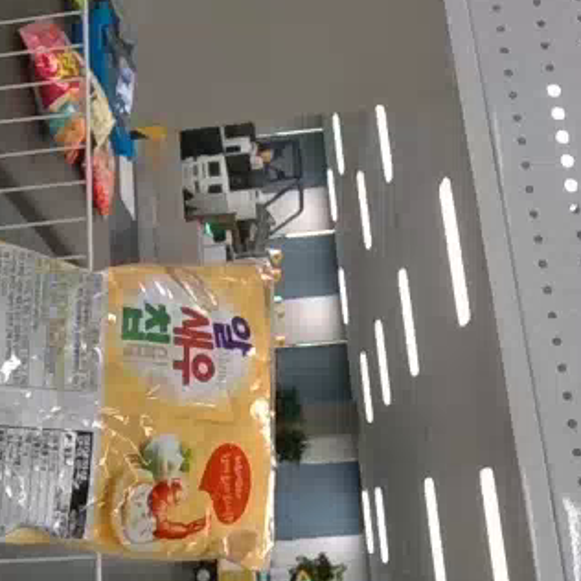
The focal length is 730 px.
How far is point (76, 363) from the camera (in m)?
0.38
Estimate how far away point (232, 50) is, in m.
2.18
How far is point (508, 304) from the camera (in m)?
0.42
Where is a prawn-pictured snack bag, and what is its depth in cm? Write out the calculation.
Pixel: (45, 398)
Edges: (51, 538), (70, 265)
Apparent size = sqrt((70 - 51)^2 + (538 - 265)^2) = 274 px
Real size ≈ 14.1 cm
Distance = focal length * real size / apparent size = 730 * 14.1 / 274 = 37.6 cm
